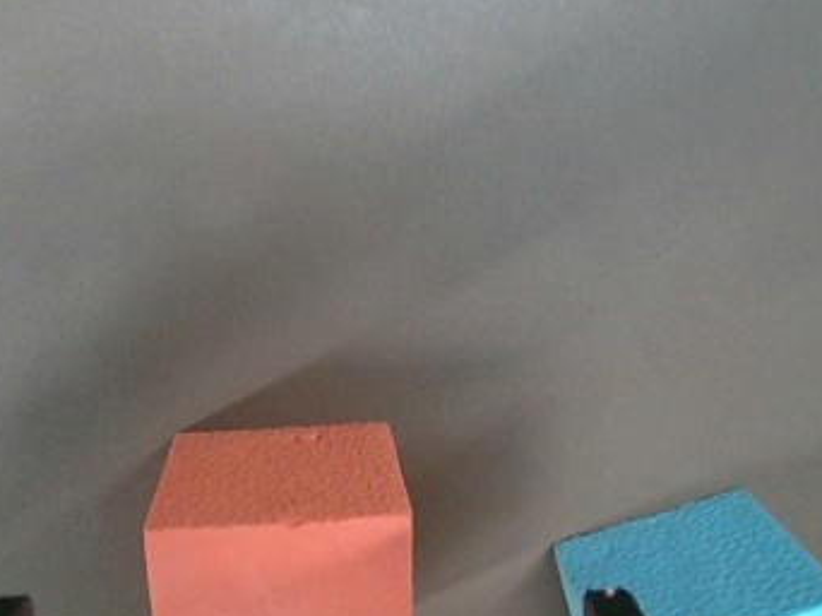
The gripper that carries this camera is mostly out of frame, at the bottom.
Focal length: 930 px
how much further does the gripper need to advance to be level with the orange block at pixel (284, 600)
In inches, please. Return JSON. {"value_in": 1.5}
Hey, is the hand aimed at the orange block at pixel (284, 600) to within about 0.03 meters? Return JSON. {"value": true}
